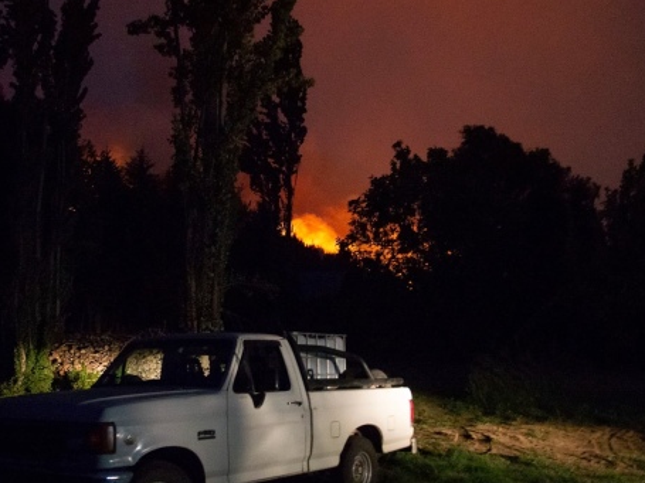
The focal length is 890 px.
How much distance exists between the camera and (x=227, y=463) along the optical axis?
761cm

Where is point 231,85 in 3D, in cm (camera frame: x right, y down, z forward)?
(-166, -284, 1630)

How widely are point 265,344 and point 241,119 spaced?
8278 mm

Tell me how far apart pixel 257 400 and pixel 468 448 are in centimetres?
648

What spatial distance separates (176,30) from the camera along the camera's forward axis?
16.6m

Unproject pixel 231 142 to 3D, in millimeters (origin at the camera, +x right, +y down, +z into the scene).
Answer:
(-1640, -1785, 16059)

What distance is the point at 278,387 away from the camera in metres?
8.41

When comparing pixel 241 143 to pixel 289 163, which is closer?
pixel 241 143

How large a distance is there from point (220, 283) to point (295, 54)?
28.7 ft

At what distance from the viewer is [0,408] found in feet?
24.0

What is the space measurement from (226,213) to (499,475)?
23.1 ft

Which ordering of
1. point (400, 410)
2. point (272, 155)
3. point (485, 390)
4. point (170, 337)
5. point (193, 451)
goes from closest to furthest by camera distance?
1. point (193, 451)
2. point (170, 337)
3. point (400, 410)
4. point (485, 390)
5. point (272, 155)

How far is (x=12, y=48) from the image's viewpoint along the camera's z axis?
19.2m

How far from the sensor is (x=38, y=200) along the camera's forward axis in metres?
18.8

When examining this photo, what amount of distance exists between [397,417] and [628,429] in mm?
7606

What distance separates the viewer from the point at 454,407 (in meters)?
18.9

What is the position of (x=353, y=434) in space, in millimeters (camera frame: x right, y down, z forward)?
(327, 2059, 9561)

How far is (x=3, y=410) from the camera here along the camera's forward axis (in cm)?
728

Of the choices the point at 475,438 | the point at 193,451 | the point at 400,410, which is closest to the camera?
the point at 193,451

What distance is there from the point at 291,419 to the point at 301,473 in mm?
609

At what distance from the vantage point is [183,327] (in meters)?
16.1

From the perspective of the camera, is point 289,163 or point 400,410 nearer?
point 400,410

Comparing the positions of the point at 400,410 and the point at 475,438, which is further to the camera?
the point at 475,438
